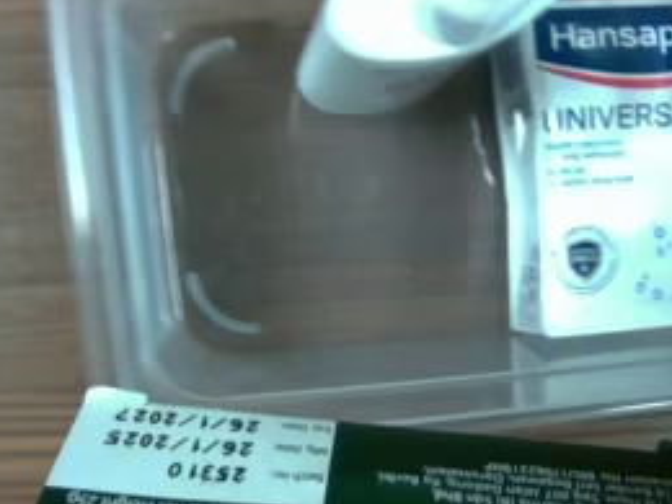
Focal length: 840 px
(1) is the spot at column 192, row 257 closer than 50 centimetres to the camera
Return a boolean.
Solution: True
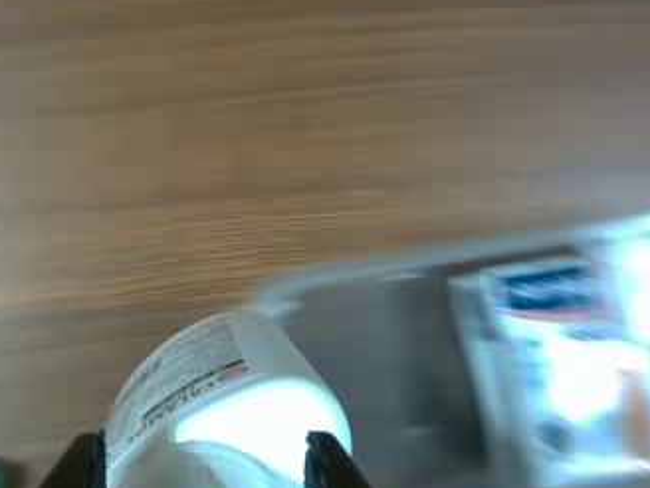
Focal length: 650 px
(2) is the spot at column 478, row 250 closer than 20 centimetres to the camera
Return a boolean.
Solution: False
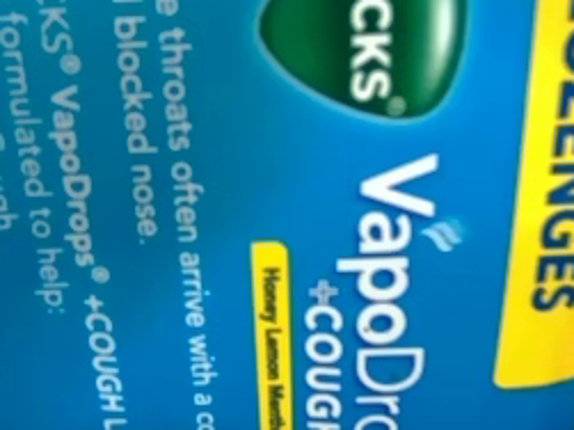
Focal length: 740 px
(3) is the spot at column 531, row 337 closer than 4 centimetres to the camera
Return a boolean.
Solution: False
